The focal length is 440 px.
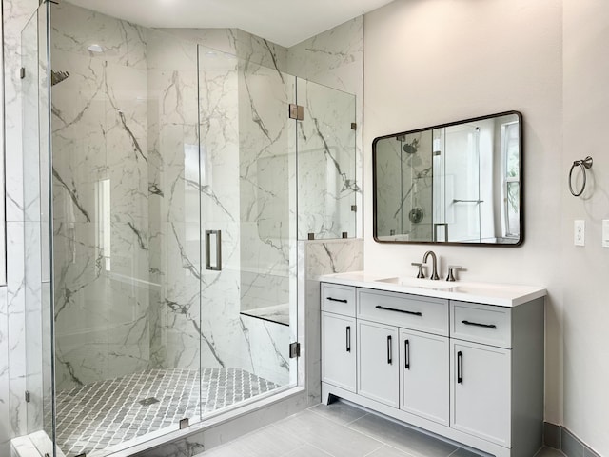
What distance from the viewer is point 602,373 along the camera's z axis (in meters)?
2.11

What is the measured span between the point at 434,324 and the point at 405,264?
78cm

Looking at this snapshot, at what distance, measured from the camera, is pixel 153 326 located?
2.42m

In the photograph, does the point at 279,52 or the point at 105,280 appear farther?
the point at 279,52

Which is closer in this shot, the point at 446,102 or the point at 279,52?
the point at 446,102

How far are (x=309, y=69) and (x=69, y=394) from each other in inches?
121

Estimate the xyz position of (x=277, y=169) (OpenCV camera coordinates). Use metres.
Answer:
(-0.18, -0.40, 2.98)

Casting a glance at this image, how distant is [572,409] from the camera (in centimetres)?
231

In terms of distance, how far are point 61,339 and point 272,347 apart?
1.31 meters

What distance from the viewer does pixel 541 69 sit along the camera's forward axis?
8.08ft

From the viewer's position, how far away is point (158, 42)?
100 inches

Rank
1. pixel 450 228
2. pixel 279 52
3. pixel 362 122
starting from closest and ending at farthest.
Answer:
pixel 450 228 < pixel 362 122 < pixel 279 52

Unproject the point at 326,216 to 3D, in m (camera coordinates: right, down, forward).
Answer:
(0.17, -0.09, 3.26)

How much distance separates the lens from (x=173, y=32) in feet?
11.6

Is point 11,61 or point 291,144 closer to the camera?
point 11,61

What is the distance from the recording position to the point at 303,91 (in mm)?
3121

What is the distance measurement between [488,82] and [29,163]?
8.66 ft

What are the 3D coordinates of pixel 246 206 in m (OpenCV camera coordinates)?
(-0.37, -0.14, 2.80)

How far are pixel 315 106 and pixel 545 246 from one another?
1783 mm

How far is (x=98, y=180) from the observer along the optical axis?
2.22 m

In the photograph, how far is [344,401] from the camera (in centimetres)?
300

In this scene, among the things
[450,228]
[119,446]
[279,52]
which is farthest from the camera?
[279,52]

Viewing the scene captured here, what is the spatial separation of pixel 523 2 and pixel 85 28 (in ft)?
8.11
